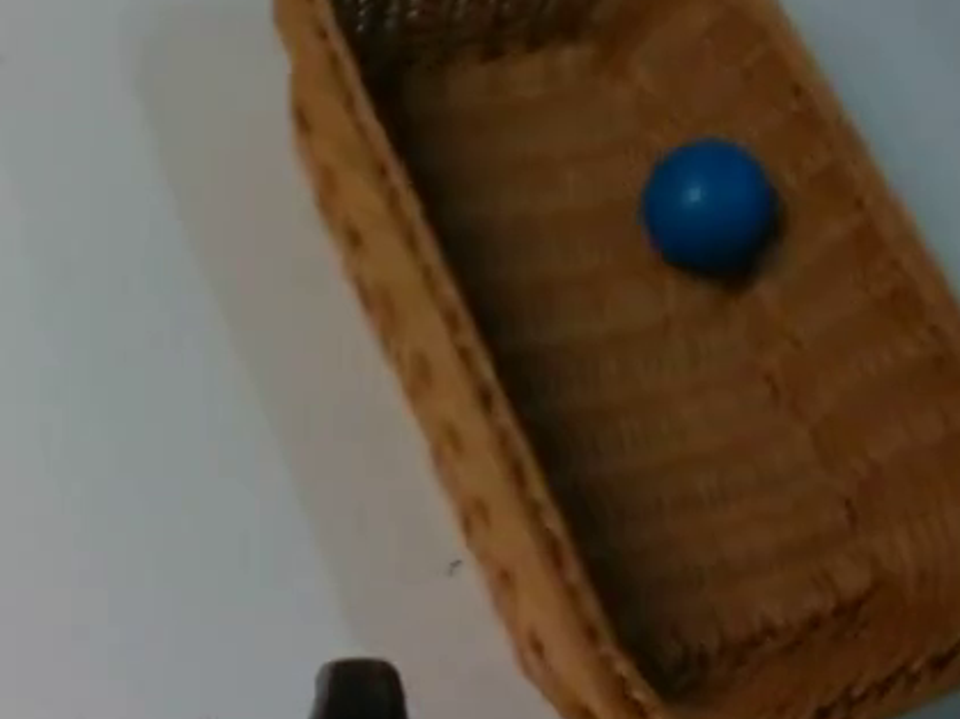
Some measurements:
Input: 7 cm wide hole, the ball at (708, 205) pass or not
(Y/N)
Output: Y
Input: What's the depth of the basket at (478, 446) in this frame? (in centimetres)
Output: It's about 40.5 cm away.
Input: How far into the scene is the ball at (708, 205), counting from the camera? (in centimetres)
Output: Around 49.1 cm.
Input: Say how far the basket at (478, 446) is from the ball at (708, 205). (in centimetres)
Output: About 14.8 cm.
